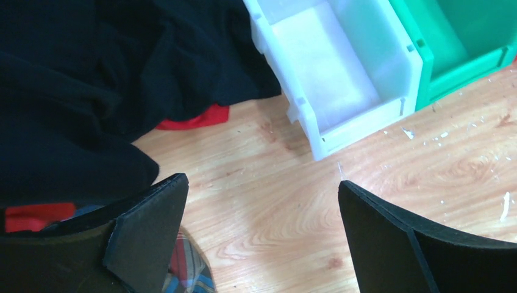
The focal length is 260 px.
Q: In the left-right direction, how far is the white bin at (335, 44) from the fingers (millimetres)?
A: That's 84 mm right.
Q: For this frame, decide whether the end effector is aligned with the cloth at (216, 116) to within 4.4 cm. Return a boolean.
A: false
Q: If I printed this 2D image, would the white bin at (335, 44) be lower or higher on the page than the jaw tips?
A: In the 2D image, the white bin at (335, 44) appears higher than the jaw tips.
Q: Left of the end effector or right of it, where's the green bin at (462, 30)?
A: From what I can see, right.
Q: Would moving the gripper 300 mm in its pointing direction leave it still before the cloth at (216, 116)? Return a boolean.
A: false
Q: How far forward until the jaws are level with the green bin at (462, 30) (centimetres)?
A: Approximately 23.7 cm.
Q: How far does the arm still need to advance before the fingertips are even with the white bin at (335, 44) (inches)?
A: That'd be 8.7 in.
